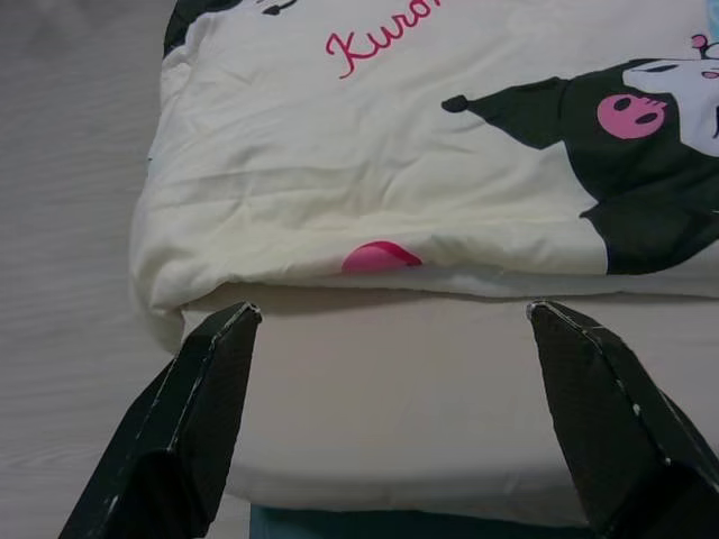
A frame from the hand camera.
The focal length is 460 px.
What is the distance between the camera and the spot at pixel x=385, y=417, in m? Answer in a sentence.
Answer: The spot at pixel x=385, y=417 lies at roughly 0.281 metres from the camera.
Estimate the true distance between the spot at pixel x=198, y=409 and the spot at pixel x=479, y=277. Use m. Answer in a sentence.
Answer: The distance separating the spot at pixel x=198, y=409 and the spot at pixel x=479, y=277 is roughly 0.235 metres.
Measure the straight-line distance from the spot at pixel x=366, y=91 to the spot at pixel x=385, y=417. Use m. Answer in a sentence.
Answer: The segment joining the spot at pixel x=366, y=91 and the spot at pixel x=385, y=417 has a length of 0.238 metres.
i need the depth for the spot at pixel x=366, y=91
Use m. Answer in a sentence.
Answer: The range from the camera to the spot at pixel x=366, y=91 is 0.352 metres.
